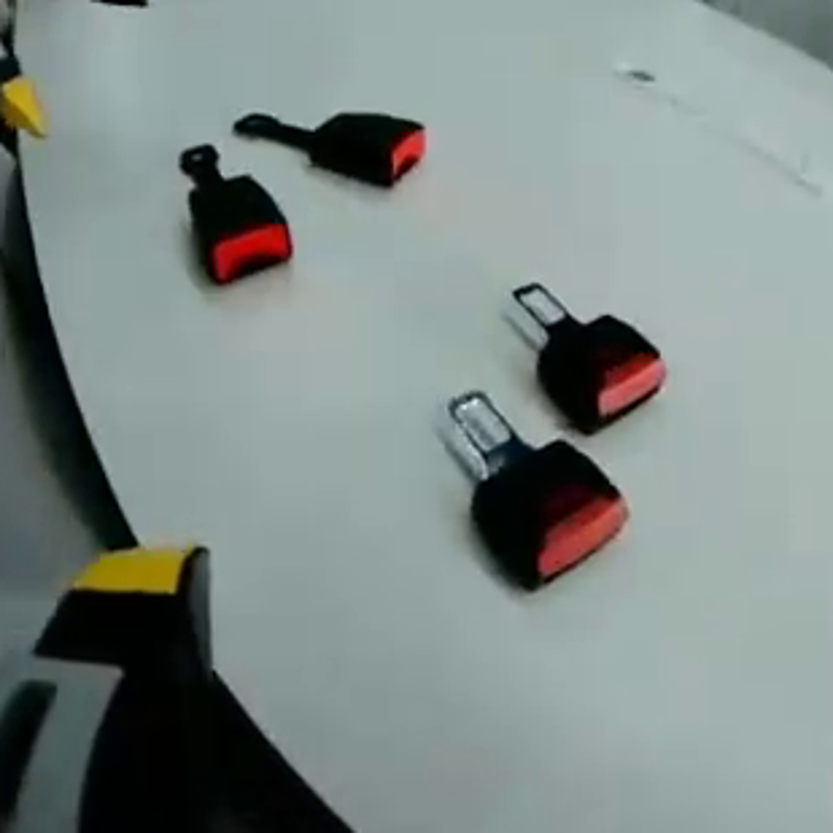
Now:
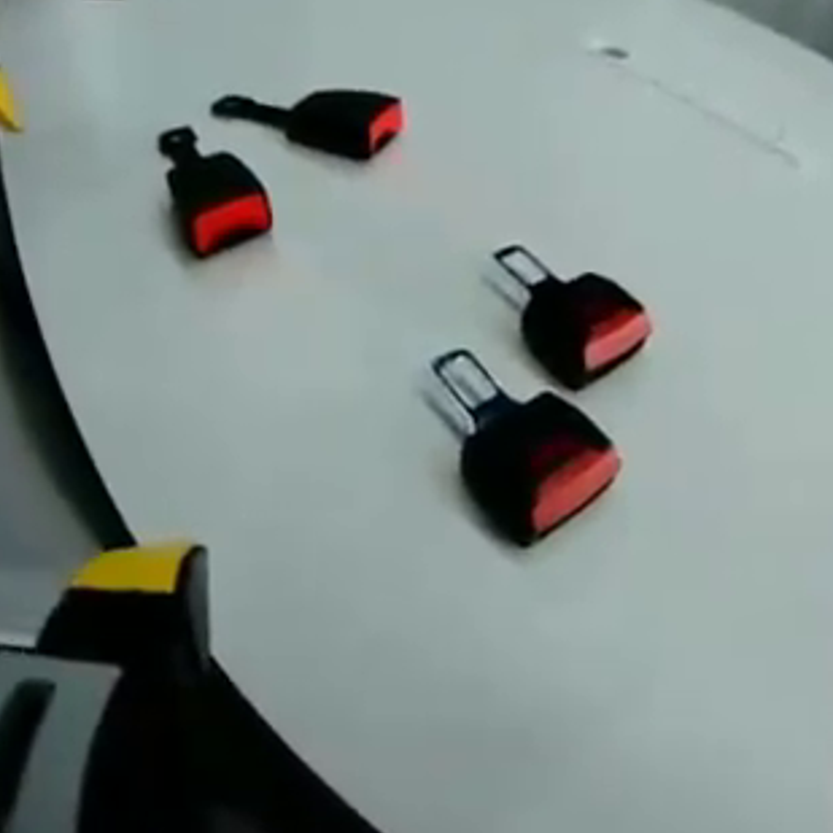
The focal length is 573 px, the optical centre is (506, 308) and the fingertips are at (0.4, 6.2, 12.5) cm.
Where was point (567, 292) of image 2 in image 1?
[584, 334]
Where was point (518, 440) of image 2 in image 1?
[530, 487]
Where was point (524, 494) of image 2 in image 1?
[533, 540]
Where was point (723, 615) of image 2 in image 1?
[724, 662]
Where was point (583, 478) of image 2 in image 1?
[591, 527]
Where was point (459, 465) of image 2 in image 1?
[470, 508]
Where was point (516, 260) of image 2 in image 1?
[534, 298]
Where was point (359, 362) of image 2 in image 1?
[376, 398]
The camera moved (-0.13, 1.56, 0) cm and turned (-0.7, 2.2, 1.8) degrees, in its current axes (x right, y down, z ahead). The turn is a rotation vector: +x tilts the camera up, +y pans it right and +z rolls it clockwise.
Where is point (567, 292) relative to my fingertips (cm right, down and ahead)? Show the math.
Match in image 1: (584, 334)
Lens distortion: small
Without the rotation = (584, 334) rotated by (0.7, -2.2, -1.8) degrees = (562, 325)
Disparity in y = 325 − 292 = 33 px
Pixels from centre = 325 − 308 = 17 px
Depth = (focal length × move down − pixels from centre × move ahead) / disparity = (573 × 1.56 − 17 × 0) / 33 = (893.88 − 0) / 33 = 893.88 / 33 = 27.1 cm
Right of the camera = (x − centre x) × depth / focal length = (567 − 506) × 27.1 / 573 = 2.9 cm
Down from the camera = (y − centre y) × depth / focal length = (292 − 308) × 27.1 / 573 = -0.8 cm
Offset = (right, down, depth) − fingertips = (2.9, -0.8, 27.1) − (0.4, 6.2, 12.5) = (2.5, -7.0, 14.6) cm
Would the fingertips close on that exact spot? no
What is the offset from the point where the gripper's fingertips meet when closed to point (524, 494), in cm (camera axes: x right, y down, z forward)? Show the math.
Match in image 1: (533, 540)
Lens distortion: too large to triangulate
Depth by eye ≈ 19.9 cm
Right of the camera ≈ 0.6 cm
Down from the camera ≈ 6.7 cm
Offset = (right, down, depth) − fingertips = (0.6, 6.7, 19.9) − (0.4, 6.2, 12.5) = (0.2, 0.5, 7.4) cm
Would the fingertips close on that exact spot? no
